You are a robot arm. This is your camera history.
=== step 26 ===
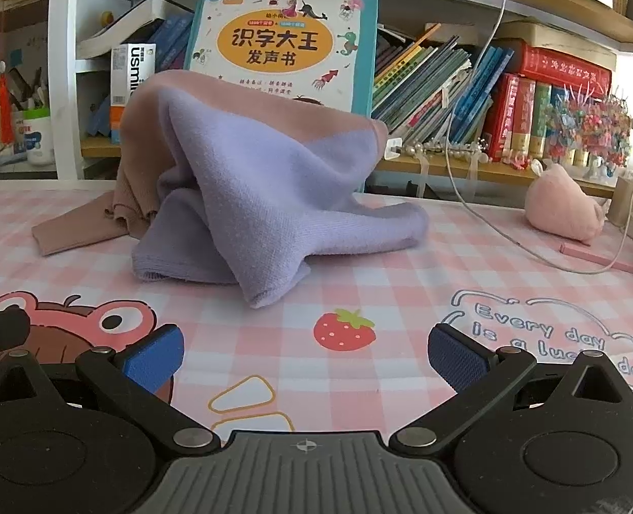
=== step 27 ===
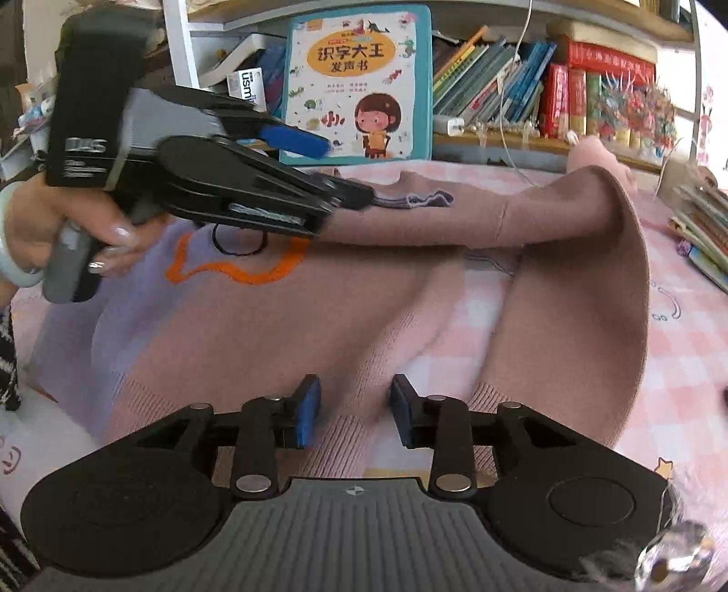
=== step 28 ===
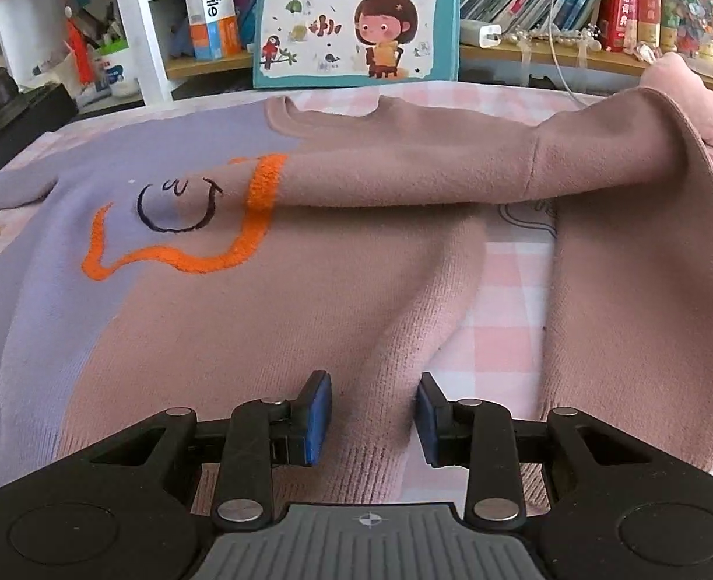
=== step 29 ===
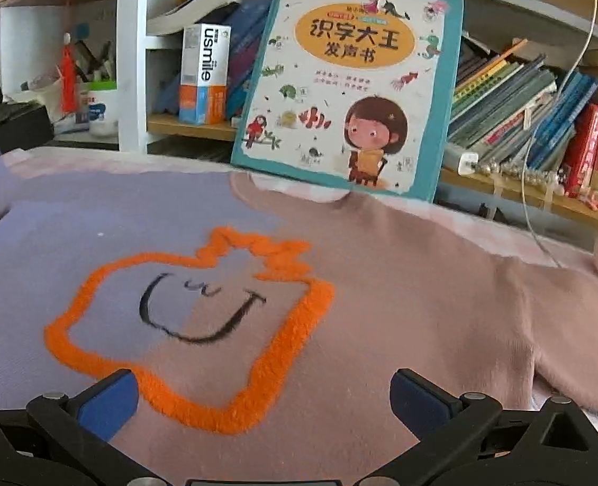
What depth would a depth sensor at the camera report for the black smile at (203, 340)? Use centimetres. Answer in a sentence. The distance from the camera to the black smile at (203, 340) is 19.1 centimeters.
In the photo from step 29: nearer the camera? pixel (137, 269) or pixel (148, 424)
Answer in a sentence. For pixel (137, 269) versus pixel (148, 424), closer to the camera is pixel (148, 424).
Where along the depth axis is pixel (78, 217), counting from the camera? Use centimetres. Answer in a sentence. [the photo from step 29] The scene depth at pixel (78, 217) is 30.2 centimeters.
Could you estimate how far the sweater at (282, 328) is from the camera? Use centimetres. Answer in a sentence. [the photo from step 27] The sweater at (282, 328) lies at roughly 18.8 centimeters from the camera.
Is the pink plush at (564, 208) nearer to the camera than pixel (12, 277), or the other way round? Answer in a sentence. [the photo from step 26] Between pixel (12, 277) and the pink plush at (564, 208), the one that comes first in depth is pixel (12, 277).
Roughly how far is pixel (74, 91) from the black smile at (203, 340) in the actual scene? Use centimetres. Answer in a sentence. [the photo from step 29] Taking depth into account, pixel (74, 91) and the black smile at (203, 340) are 58.2 centimeters apart.
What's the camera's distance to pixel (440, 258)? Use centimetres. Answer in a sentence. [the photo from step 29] Pixel (440, 258) has a depth from the camera of 30.2 centimeters.
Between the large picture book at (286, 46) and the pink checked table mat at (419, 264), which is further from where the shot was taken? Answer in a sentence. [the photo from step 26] Of the pink checked table mat at (419, 264) and the large picture book at (286, 46), the more distant from the viewpoint is the large picture book.
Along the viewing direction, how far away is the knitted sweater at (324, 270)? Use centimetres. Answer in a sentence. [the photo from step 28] The depth of the knitted sweater at (324, 270) is 19.8 centimeters.
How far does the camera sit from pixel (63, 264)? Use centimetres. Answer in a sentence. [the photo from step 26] In camera coordinates, pixel (63, 264) has a depth of 26.7 centimeters.
